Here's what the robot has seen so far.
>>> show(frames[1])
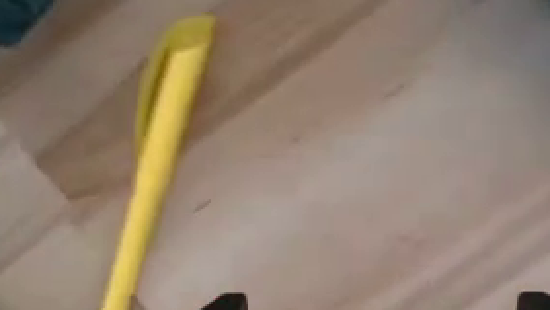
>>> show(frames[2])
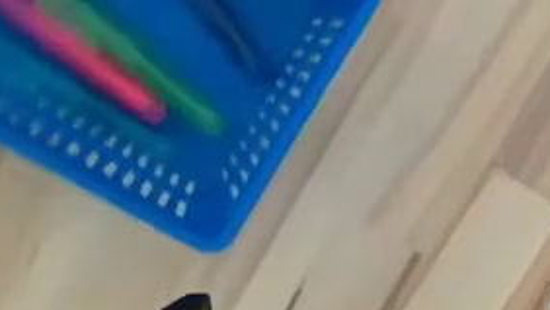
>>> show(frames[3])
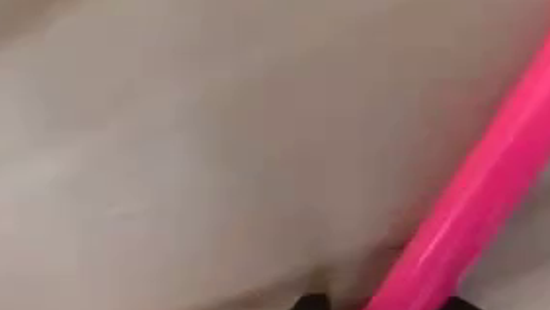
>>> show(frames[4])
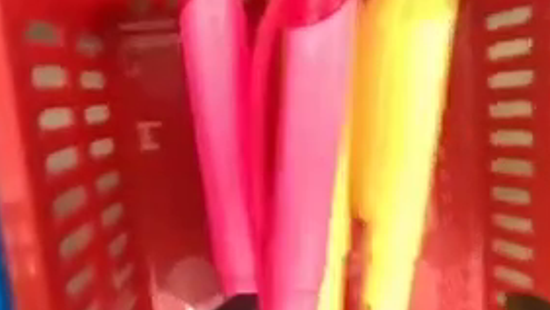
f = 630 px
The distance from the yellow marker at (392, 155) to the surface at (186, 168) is 2.1 inches.
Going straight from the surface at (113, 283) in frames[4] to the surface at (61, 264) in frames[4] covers 1.2 inches.
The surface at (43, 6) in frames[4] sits 4.1 inches from the camera.
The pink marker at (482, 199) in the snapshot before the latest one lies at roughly 3.4 inches from the camera.
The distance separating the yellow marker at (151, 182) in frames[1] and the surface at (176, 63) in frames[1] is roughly 1.6 inches.
